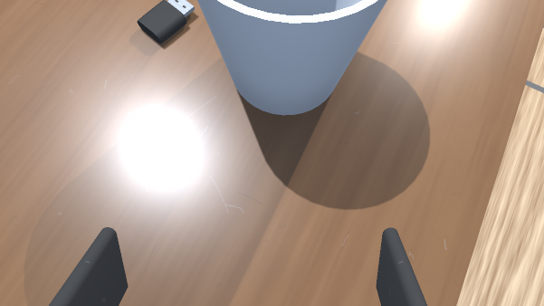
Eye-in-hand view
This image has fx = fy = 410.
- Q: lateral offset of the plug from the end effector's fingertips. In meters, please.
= 0.060 to the left
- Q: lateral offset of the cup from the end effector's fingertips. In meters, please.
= 0.010 to the right
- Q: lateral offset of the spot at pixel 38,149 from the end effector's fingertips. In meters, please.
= 0.118 to the left
